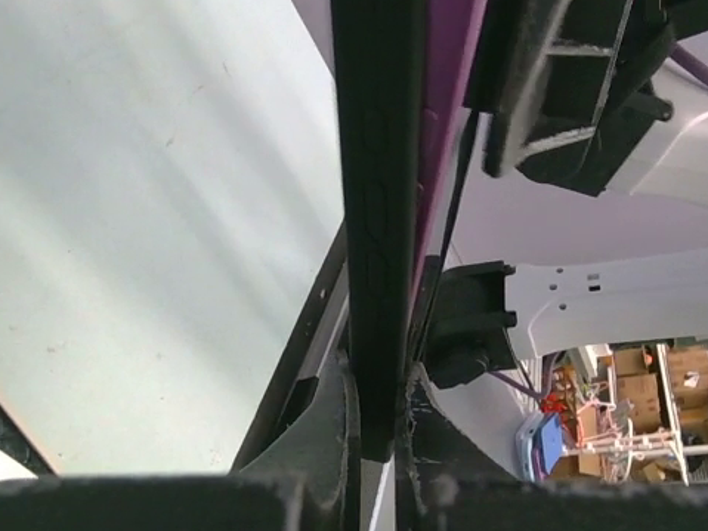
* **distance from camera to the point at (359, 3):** 6.8 cm
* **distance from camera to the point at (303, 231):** 50.7 cm
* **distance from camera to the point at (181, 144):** 40.2 cm
